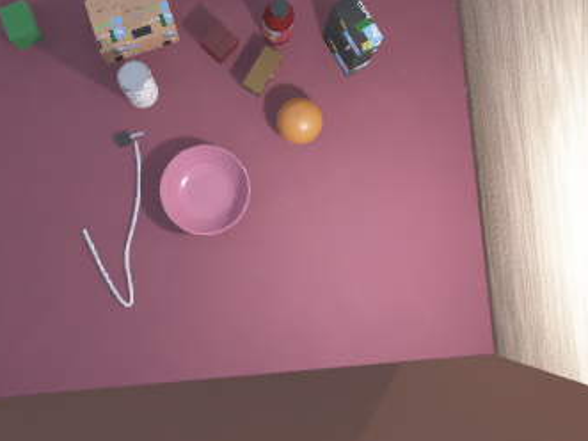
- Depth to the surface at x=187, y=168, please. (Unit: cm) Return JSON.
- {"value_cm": 148}
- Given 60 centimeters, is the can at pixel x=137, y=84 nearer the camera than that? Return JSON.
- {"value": false}
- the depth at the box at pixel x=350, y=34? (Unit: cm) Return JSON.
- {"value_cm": 133}
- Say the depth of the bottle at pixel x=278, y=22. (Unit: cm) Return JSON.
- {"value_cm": 140}
